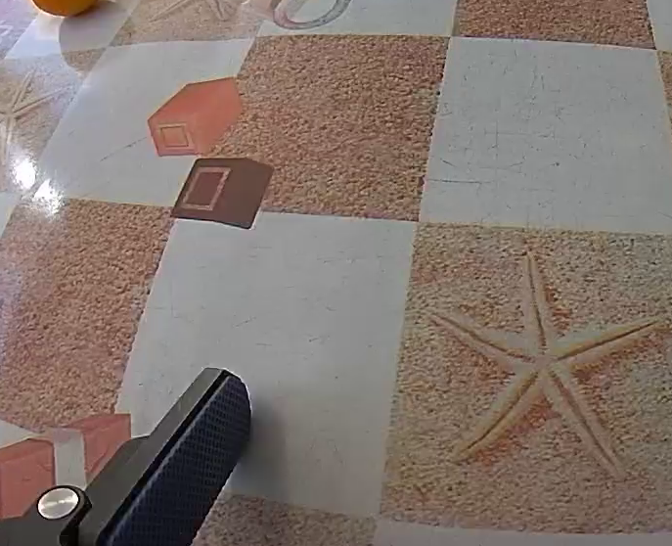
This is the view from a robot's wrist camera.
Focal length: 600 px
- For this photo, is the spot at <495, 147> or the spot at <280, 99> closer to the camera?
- the spot at <495, 147>
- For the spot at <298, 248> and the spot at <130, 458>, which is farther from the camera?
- the spot at <298, 248>
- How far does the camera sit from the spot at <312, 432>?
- 11.8 cm
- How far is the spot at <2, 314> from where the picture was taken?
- 15.2 cm
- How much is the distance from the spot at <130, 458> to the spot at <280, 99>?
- 11.0 cm
